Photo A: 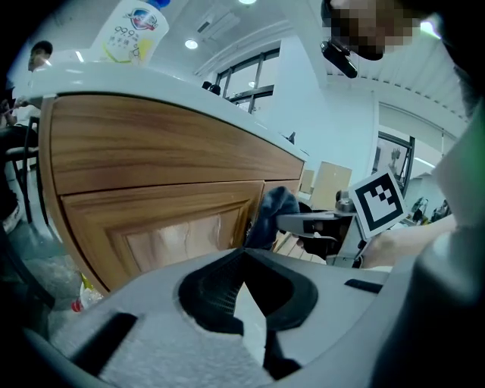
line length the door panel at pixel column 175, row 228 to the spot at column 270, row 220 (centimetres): 14
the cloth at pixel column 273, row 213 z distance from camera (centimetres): 18
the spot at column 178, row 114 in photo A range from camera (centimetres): 8
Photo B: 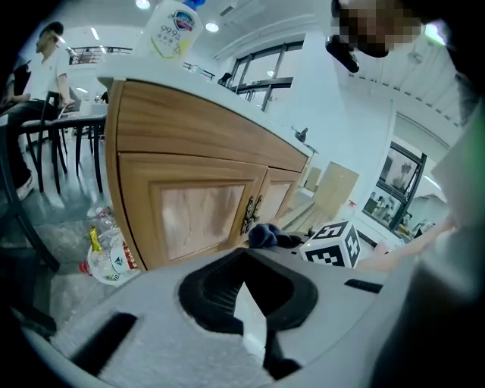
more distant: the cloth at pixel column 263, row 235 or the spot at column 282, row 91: spot at column 282, row 91
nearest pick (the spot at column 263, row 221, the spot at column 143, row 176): spot at column 143, row 176
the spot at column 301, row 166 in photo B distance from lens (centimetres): 45
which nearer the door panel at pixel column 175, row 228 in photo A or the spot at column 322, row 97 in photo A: door panel at pixel column 175, row 228 in photo A
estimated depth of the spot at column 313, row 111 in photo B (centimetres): 192
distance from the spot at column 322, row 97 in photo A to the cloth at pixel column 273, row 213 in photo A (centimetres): 300
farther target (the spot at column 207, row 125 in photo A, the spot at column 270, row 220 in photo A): spot at column 270, row 220 in photo A
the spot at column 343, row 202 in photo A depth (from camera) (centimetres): 13
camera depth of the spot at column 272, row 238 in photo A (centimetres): 19
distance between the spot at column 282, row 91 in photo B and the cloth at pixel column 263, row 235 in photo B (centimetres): 376
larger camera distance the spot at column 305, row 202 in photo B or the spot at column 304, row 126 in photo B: spot at column 304, row 126 in photo B
